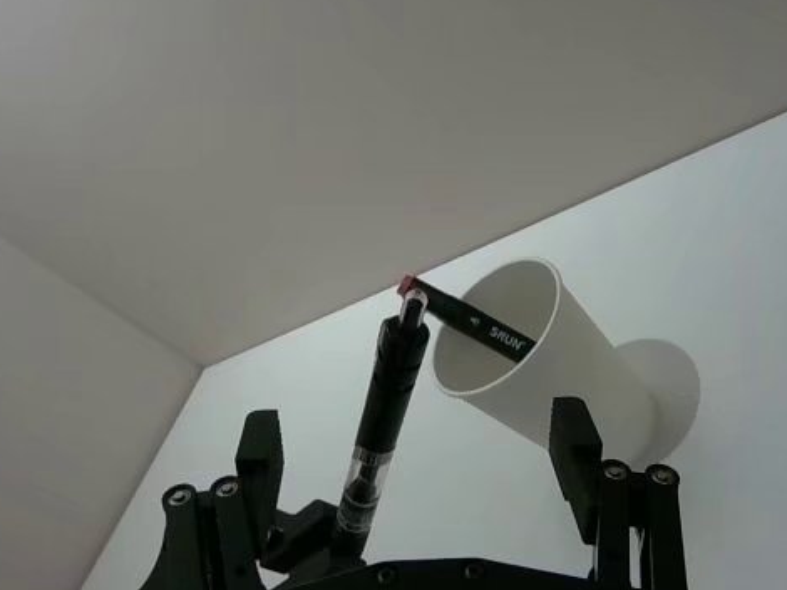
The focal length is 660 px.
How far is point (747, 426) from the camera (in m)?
0.34
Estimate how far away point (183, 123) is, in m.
0.63
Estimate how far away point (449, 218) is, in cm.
63.5
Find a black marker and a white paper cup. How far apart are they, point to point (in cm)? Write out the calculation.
Black marker: at (454, 312), depth ≈ 38.0 cm
White paper cup: at (573, 362), depth ≈ 32.9 cm
Difference in the image plane ≈ 5.8 cm
Depth difference = 38.0 - 32.9 = 5.1 cm
Total distance = √(difference in the image plane² + depth difference²) = √(5.8² + 5.1²) = 7.7 cm
